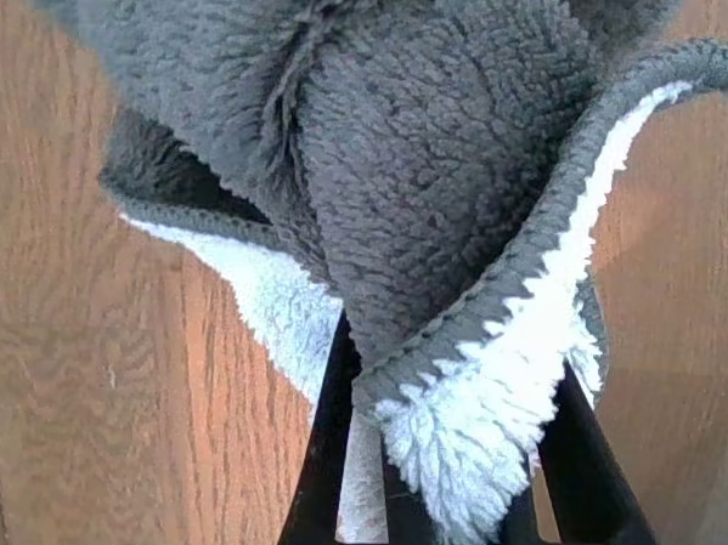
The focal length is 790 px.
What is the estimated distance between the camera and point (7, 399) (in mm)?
515

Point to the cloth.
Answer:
(421, 135)

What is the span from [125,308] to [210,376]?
0.07 metres

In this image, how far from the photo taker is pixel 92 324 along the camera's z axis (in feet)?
1.63

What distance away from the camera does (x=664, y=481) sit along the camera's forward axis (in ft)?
1.75

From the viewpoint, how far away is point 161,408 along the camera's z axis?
0.52 meters

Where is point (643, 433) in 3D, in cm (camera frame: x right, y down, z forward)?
(18.6, 10.9, 52.2)

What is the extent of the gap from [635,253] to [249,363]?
24.8cm

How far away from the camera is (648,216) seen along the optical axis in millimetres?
470

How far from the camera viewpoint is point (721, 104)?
1.466 feet

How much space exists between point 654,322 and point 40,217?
37.7 cm

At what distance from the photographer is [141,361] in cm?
50.6

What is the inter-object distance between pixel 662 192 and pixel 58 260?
360mm

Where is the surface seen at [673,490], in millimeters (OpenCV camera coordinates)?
(214, 152, 537)

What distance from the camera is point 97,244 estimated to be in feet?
1.57
